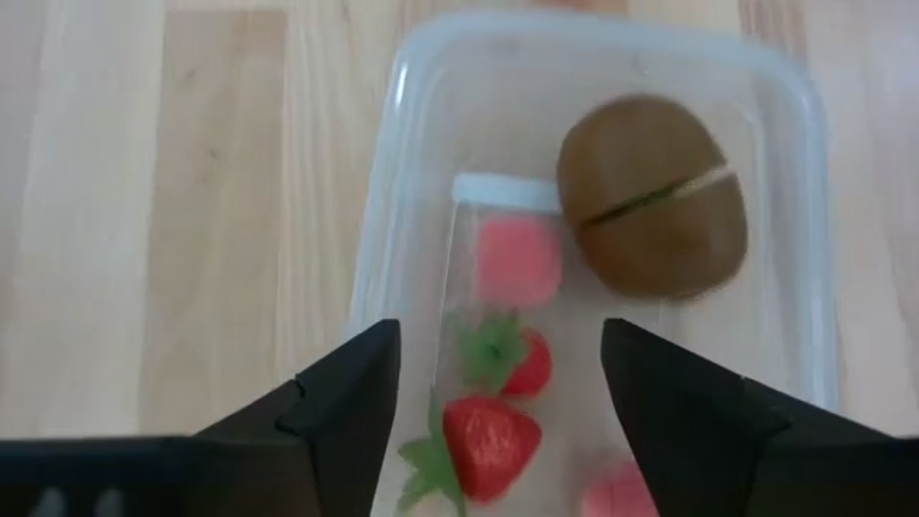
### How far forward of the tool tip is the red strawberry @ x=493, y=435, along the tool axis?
About 0.8 in, forward only.

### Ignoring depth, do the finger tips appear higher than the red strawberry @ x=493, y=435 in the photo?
Yes.

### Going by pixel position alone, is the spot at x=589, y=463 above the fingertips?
No.

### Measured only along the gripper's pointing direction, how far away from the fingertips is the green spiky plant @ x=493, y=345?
Still 1.6 in.

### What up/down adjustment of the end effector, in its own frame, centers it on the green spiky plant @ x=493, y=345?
You'd move 1.0 in down.

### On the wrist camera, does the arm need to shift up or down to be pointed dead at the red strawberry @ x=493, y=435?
Move the hand down.

